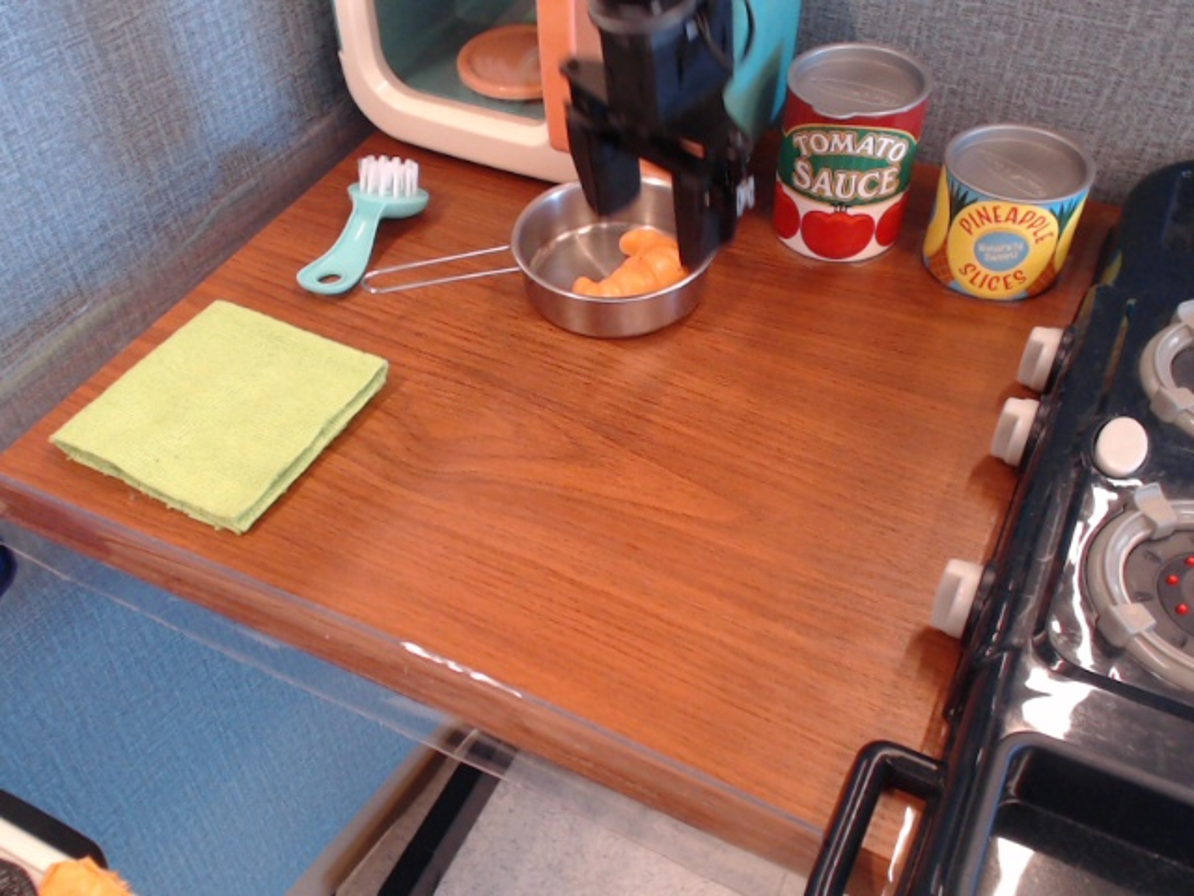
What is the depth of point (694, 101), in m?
0.452
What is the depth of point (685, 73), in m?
0.439
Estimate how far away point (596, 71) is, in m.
0.473
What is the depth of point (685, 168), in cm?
45.7
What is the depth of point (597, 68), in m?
0.475
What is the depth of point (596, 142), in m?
0.482
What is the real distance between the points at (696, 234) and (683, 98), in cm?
5.4
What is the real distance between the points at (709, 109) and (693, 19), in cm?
3.6
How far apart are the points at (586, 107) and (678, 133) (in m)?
0.059
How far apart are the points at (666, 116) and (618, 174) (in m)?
0.065
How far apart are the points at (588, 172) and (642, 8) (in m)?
0.095
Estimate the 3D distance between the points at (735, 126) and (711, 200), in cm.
3.0
